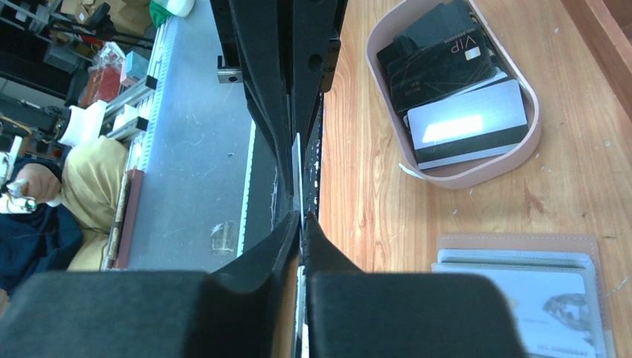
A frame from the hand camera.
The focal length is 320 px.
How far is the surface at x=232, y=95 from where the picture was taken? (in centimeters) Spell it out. fifty-four centimetres
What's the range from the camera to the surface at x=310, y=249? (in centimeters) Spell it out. ten centimetres
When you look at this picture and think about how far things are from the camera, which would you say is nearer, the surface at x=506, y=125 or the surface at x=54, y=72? the surface at x=506, y=125
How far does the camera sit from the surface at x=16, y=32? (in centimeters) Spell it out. three hundred seventy-nine centimetres
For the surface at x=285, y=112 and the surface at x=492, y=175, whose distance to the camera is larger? the surface at x=492, y=175
